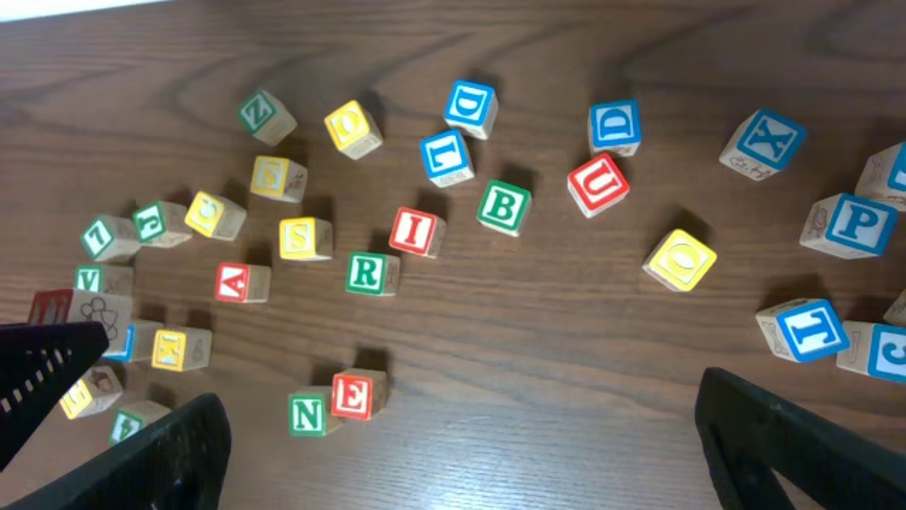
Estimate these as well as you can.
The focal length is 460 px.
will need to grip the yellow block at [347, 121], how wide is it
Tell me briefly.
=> Maybe 1.2 inches.
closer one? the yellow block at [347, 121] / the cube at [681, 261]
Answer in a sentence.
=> That would be the cube.
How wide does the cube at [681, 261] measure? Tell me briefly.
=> 1.3 inches or so.
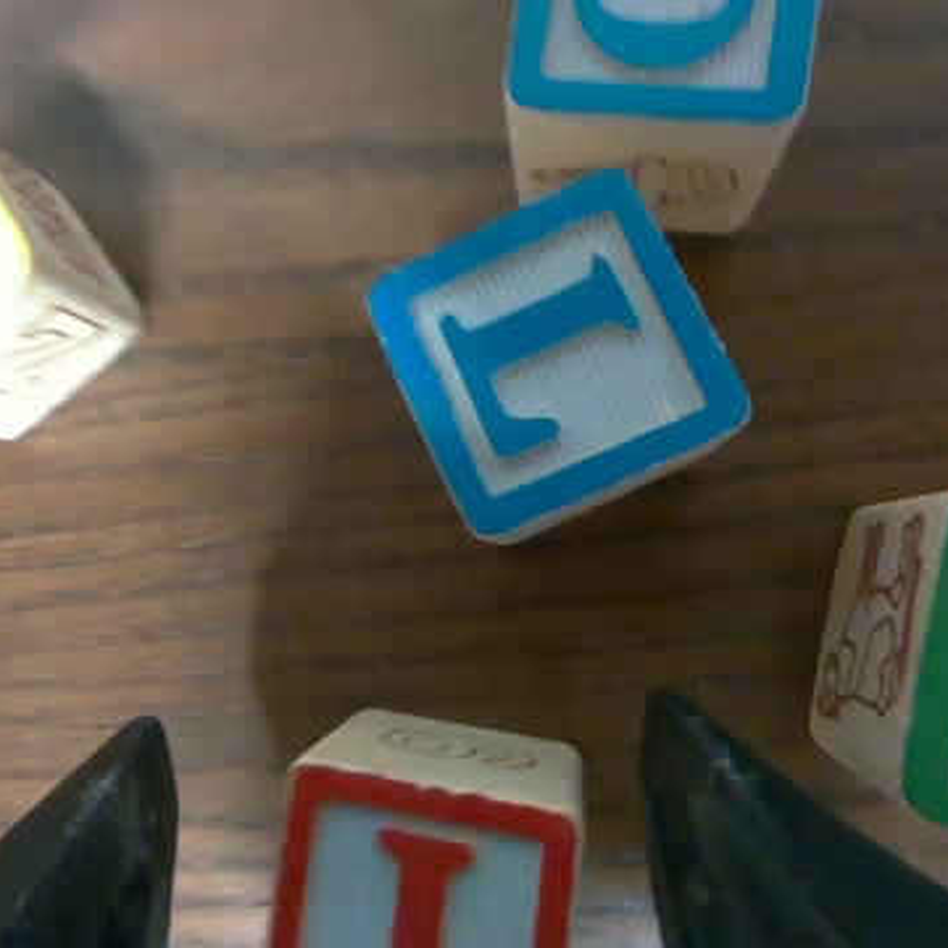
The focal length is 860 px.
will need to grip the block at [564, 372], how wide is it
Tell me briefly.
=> Maybe 1.2 inches.
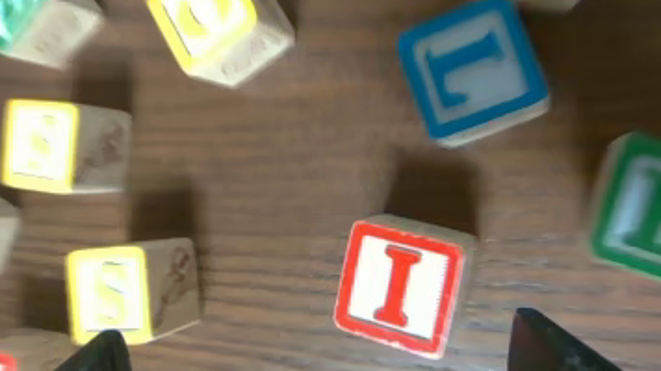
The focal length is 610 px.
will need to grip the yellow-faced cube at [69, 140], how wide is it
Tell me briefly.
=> Maybe 1.2 inches.
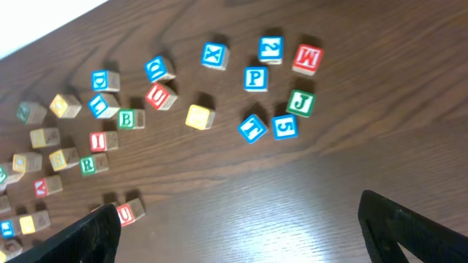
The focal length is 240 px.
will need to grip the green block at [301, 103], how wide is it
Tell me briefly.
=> Maybe 1.2 inches.
